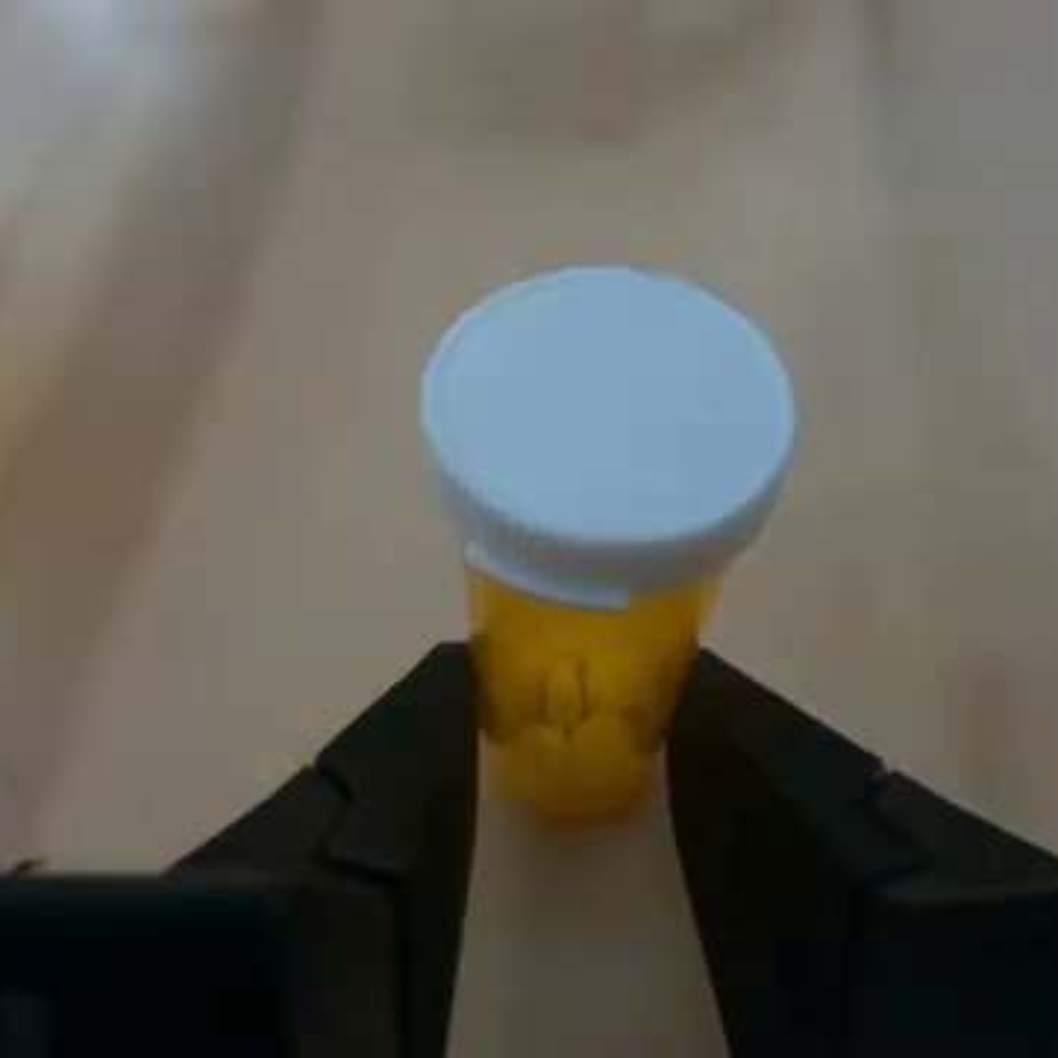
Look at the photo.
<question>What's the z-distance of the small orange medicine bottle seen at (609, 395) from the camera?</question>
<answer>About 6.7 cm from the camera.</answer>
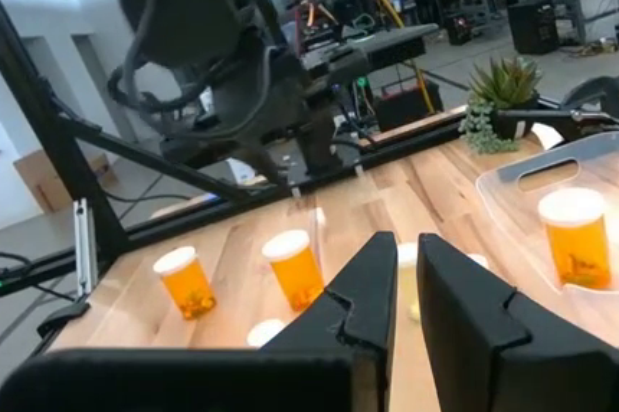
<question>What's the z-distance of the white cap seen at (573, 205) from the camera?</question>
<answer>About 34.8 cm from the camera.</answer>
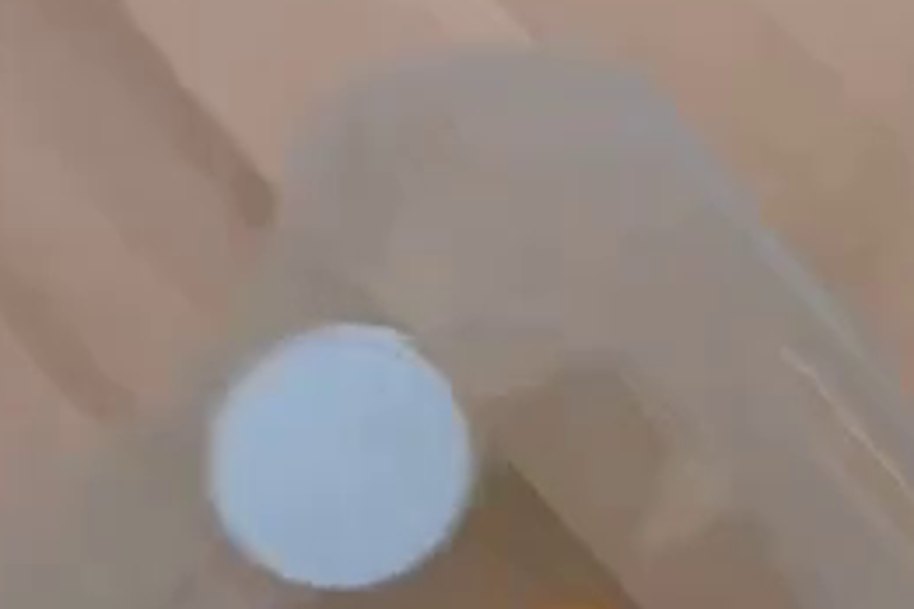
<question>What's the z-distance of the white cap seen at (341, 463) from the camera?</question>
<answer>About 11.1 cm from the camera.</answer>
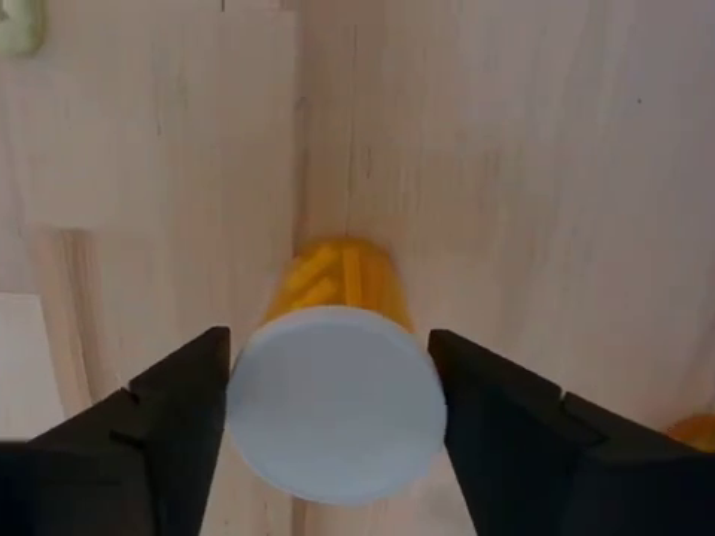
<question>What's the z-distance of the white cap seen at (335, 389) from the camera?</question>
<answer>About 8.3 cm from the camera.</answer>
